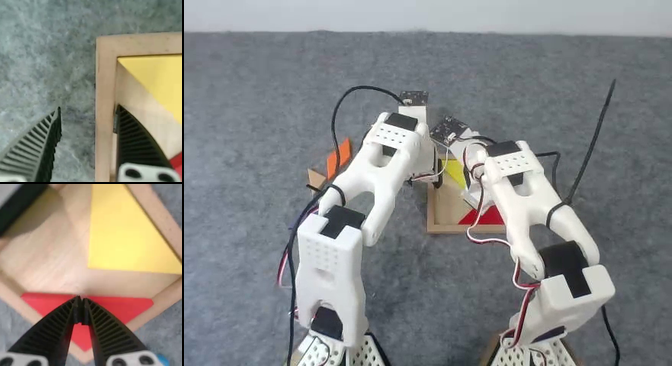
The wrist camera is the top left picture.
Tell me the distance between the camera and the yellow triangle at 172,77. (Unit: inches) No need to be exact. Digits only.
4

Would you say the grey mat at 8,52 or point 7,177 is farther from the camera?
grey mat at 8,52

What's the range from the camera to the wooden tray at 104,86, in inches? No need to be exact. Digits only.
4

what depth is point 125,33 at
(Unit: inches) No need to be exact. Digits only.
4

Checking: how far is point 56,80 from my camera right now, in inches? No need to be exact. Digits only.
4

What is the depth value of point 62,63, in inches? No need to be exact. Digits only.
4

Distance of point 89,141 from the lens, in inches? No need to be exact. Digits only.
5

